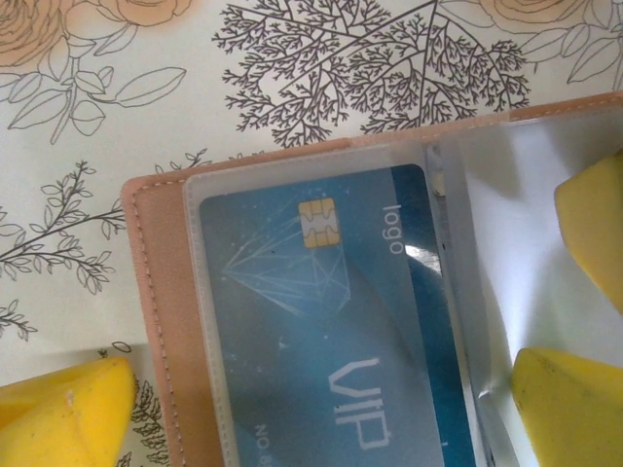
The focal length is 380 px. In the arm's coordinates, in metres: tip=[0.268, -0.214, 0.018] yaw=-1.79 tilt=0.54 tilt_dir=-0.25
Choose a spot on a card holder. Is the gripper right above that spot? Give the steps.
Card holder: at (156, 322)
Spot straight below the gripper: (322, 372)
Offset right in the picture: about -0.043 m
Offset up in the picture: about 0.012 m
Picture right, in the arm's axes = (cos(yaw), sin(yaw)) = (cos(-1.79), sin(-1.79)) = (-0.217, -0.976)
Picture up, in the arm's axes = (-sin(yaw), cos(yaw)) = (0.976, -0.217)
Move = offset right * picture right + offset up * picture up = -0.043 * (-0.217, -0.976) + 0.012 * (0.976, -0.217) = (0.021, 0.039) m
New position = tip + move = (0.268, -0.214) + (0.021, 0.039) = (0.289, -0.175) m
Length of the move = sqrt(0.021^2 + 0.039^2) = 0.044 m
Lined up (within 0.02 m)? 0.044 >= 0.02, so no
